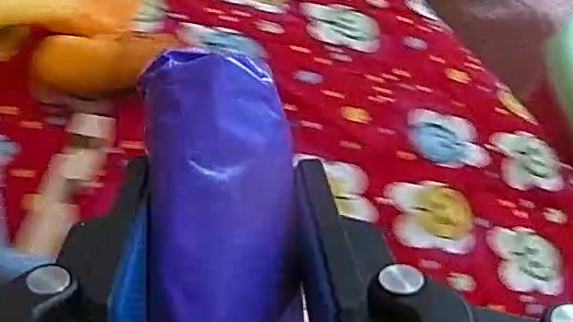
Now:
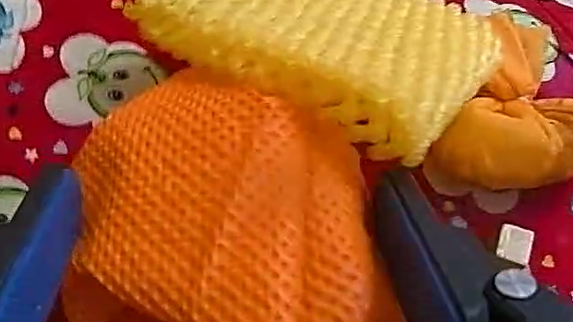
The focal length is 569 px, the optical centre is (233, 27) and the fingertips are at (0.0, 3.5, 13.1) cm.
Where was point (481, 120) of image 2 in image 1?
[56, 46]
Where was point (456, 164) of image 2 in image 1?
[40, 75]
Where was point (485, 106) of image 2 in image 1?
[69, 40]
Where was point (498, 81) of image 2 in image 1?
[81, 24]
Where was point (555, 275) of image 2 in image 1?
[139, 153]
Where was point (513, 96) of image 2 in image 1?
[94, 33]
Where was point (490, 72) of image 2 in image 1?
[69, 17]
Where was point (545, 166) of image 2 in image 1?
[102, 68]
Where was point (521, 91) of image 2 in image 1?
[107, 32]
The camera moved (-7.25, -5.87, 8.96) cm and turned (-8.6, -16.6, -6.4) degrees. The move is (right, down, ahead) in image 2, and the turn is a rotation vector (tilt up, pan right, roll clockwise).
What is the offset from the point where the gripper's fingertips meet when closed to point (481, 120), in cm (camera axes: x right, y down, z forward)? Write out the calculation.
Same point in image 1: (56, 46)
Lens distortion: too large to triangulate
Estimated depth ≈ 14.6 cm
Right of the camera ≈ 6.9 cm
Down from the camera ≈ 2.6 cm
Offset = (right, down, depth) - fingertips = (6.9, 2.6, 14.6) - (0.0, 3.5, 13.1) = (6.9, -0.9, 1.5) cm
If I closed now, would that point be between the fingertips? no
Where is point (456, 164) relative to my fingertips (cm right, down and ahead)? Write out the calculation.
Same point in image 1: (40, 75)
Lens distortion: too large to triangulate
Estimated depth ≈ 14.7 cm
Right of the camera ≈ 6.2 cm
Down from the camera ≈ 3.8 cm
Offset = (right, down, depth) - fingertips = (6.2, 3.8, 14.7) - (0.0, 3.5, 13.1) = (6.2, 0.3, 1.6) cm
If I closed now, would that point be between the fingertips? no
